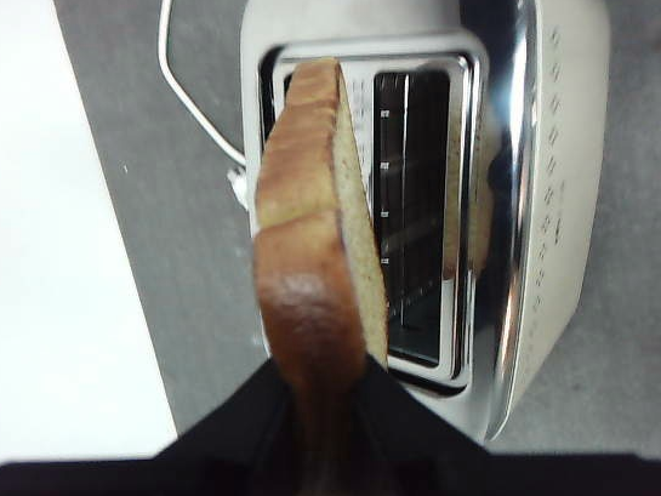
what's the real distance point 126,87 to point 655,23
(Unit: meters) Leave out the unit. Answer: 0.510
what's the real distance point 314,296 to point 505,57
(Unit: meters) Leave out the unit. Answer: 0.161
what's the real distance point 433,391 to point 97,15
(Unit: meters) Leave out the unit. Answer: 0.565
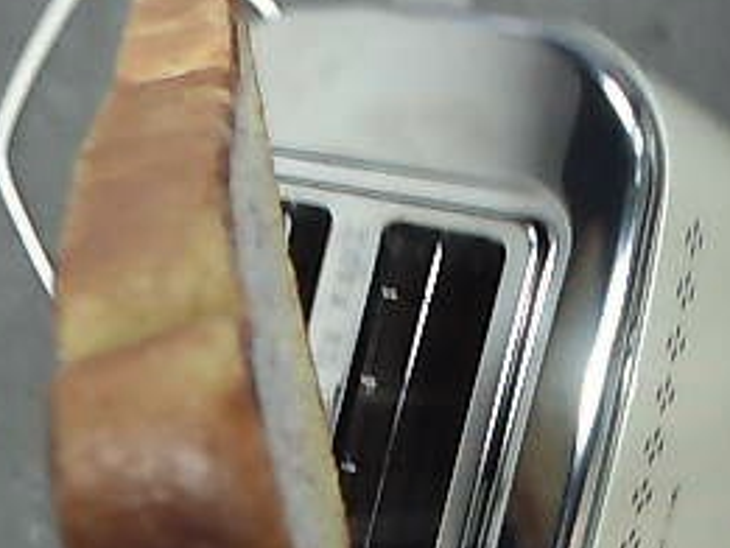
what's the real distance point 644,258 to point 216,496
(Unit: meters) Leave out the unit. Answer: 0.229
what's the real distance point 504,459 to point 152,471
(Unit: meters) Leave out the unit. Answer: 0.226
what's the real distance point 82,331 to point 93,406
(Unit: meters) Leave out the unit. Answer: 0.008
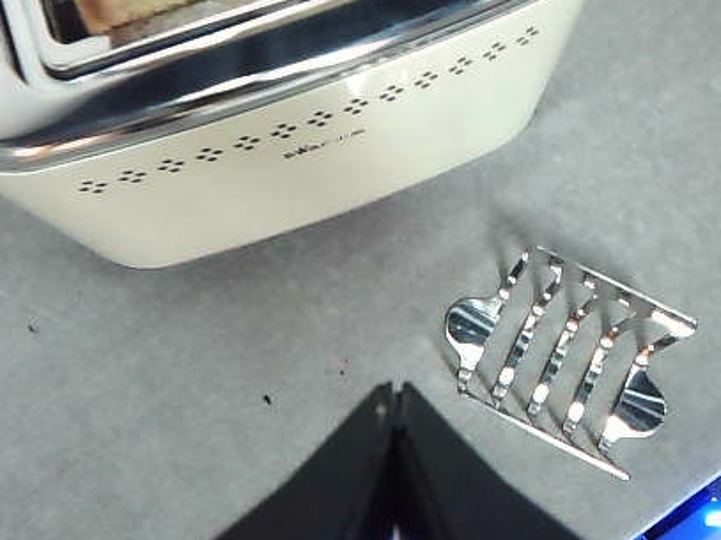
what's the real distance point 114,448 to point 652,162
(Unit: meters) Leave out the unit. Answer: 0.311
what's the real distance point 321,4 to point 261,354
(Unit: meters) Leave out the unit. Answer: 0.208
what's the real distance point 590,167 to point 264,317
(Unit: meters) Leave out the unit. Answer: 0.189
